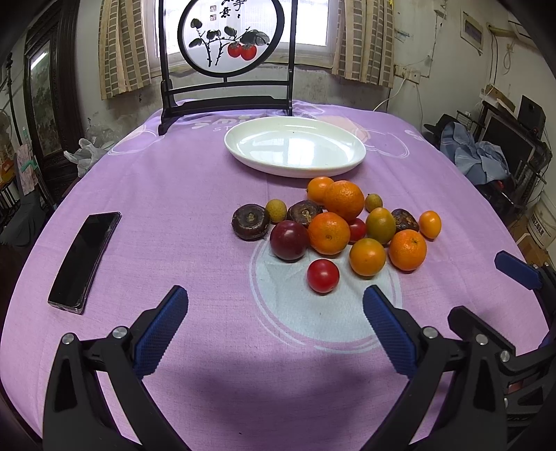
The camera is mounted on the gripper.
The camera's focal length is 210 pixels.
1. Using the empty white oval plate at column 295, row 172 as the baseline, is the dark-framed decorative screen farther from the camera or closer to it?
farther
2. Direction check: does moving the cherry tomato at column 322, row 276 to the dark-framed decorative screen mean going left or right in the image?
left
3. Is the cherry tomato at column 322, row 276 too wide for fingers limited to a 6 cm opening? Yes or no?
no
4. If you start at the cherry tomato at column 322, row 276 and move toward the dark-framed decorative screen in the picture, do you go down or up?
up
5. At a 2 cm opening, is the dark plum narrow enough for the gripper fingers? Yes or no?
no
6. If the empty white oval plate at column 295, row 172 were pushed to the cherry tomato at column 322, row 276, would it move closer to the viewer or farther from the viewer?
closer
